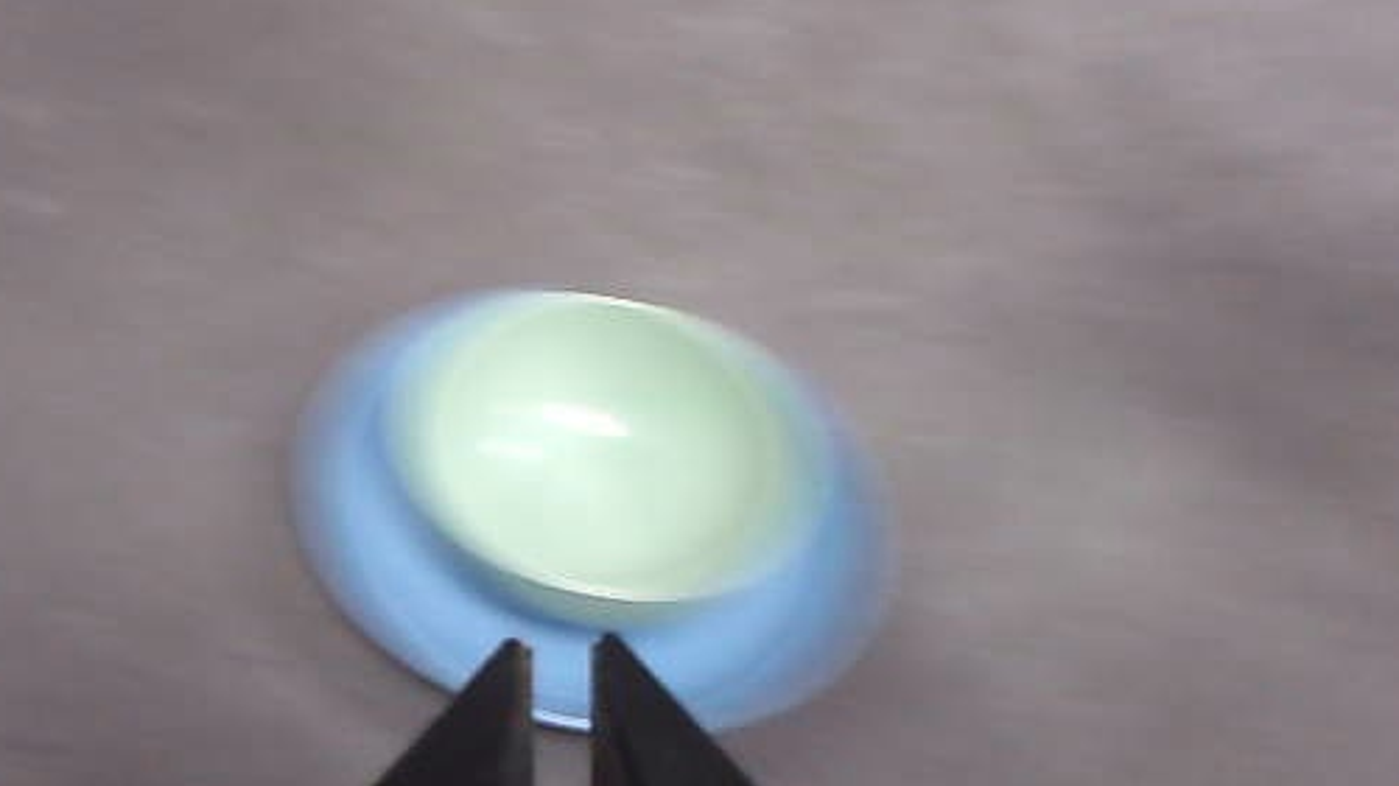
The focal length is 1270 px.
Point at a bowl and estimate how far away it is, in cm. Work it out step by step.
Position in the image: (614, 448)
Edge pixels: (477, 316), (742, 581)
Span in pixels = √((742 - 477)² + (581 - 316)²) = 375 px
Real span ≈ 14.1 cm
Depth = focal length × real span / span in pixels = 1270 × 14.1 / 375 = 47.8 cm
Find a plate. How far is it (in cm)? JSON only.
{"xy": [334, 516], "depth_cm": 46.8}
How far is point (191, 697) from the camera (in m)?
0.418
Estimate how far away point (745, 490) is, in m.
0.471
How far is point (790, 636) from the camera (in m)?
0.449
